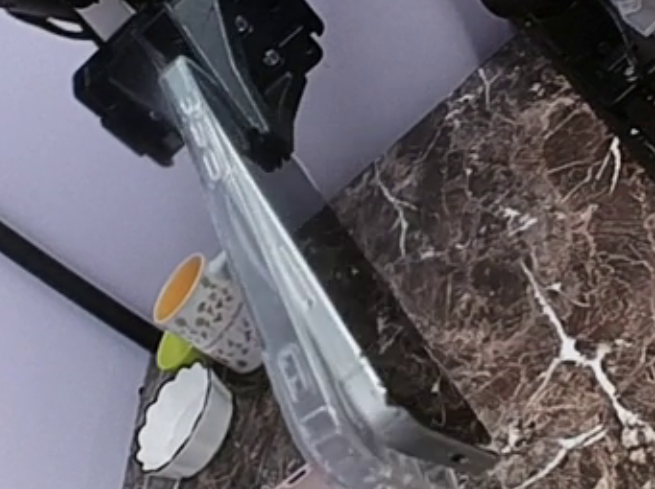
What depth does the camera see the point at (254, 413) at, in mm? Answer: roughly 655 millimetres
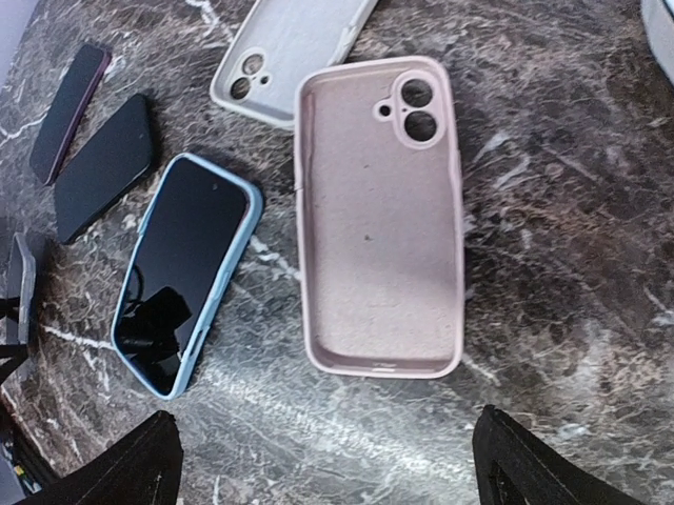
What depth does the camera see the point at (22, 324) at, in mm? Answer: roughly 271 millimetres
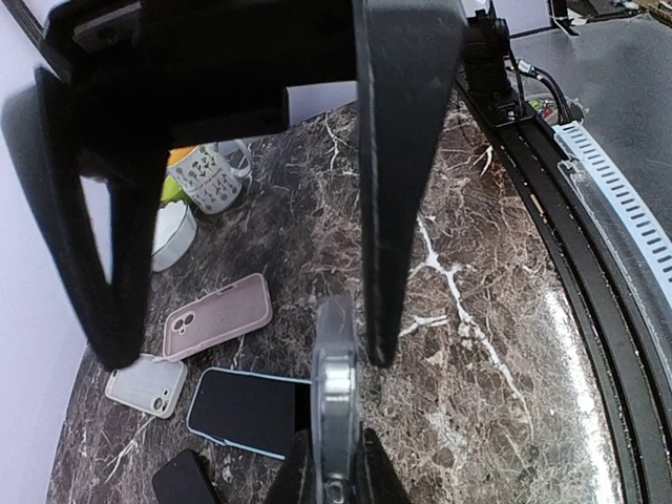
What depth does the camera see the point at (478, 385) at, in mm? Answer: roughly 254 millimetres
